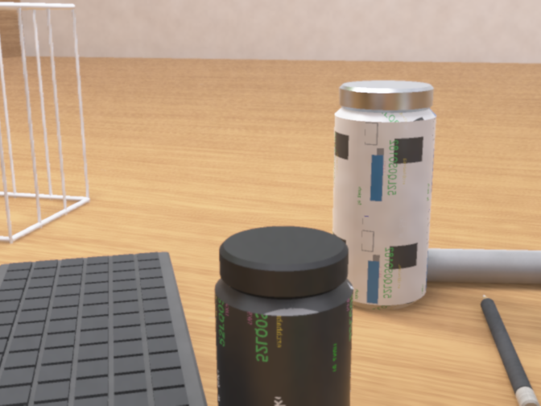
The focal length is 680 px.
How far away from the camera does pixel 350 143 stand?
0.446 m

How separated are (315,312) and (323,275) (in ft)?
0.050

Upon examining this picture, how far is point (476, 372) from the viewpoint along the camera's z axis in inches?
15.29

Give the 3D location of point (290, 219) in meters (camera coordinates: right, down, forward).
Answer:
(0.020, 0.016, 0.680)

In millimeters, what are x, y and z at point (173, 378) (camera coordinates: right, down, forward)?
(-50, 90, 349)

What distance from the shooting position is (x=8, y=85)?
204.9cm

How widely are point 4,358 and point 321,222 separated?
359 mm

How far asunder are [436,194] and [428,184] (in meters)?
0.326

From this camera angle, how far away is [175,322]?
0.420 m

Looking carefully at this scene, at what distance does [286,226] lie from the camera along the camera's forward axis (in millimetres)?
321

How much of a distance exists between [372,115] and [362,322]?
135 mm

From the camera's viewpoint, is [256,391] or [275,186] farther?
[275,186]

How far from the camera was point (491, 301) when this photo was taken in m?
0.461

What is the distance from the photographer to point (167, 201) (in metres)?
0.748

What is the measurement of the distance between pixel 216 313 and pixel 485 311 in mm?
228

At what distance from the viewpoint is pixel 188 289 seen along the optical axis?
0.507 m

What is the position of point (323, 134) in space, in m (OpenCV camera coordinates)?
(0.089, -0.115, 1.161)

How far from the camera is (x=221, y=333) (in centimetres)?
29.2

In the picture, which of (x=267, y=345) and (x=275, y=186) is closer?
(x=267, y=345)

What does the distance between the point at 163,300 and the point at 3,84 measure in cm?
40.9
